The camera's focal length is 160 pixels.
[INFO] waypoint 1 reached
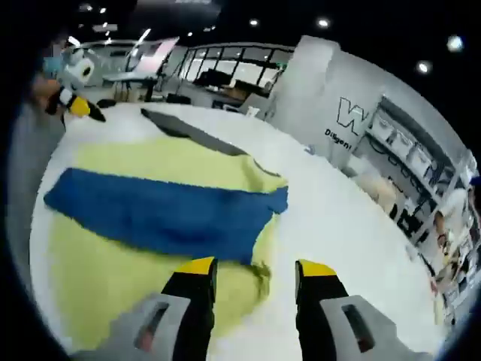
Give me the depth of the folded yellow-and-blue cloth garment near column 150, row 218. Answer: around 0.145 meters
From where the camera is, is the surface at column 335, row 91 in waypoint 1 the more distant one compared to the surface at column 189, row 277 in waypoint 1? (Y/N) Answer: Y
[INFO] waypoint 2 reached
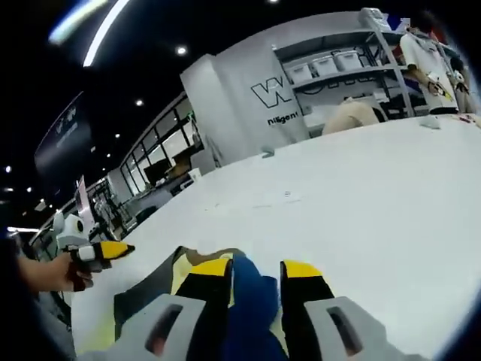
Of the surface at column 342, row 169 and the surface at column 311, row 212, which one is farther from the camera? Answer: the surface at column 342, row 169
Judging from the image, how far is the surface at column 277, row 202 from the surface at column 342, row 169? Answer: around 0.237 meters
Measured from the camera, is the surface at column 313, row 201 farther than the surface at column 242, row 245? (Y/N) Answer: Y
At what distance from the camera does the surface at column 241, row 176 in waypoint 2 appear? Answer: around 0.717 meters
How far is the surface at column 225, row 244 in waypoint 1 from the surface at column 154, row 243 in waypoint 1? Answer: around 0.077 meters
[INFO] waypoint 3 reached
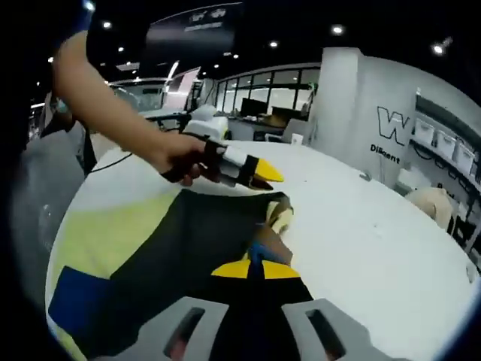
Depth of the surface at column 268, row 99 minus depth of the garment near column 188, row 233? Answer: around 3.959 meters
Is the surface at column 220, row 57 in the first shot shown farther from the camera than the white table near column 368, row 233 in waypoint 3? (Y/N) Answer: Y
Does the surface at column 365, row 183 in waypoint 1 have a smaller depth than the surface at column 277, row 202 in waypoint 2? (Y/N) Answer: N
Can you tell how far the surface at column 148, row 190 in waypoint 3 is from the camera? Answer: around 0.265 meters
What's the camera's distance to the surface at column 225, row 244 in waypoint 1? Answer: around 0.165 meters
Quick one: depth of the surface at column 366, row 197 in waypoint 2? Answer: around 0.246 meters
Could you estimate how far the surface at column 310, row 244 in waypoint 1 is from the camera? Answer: around 0.240 meters
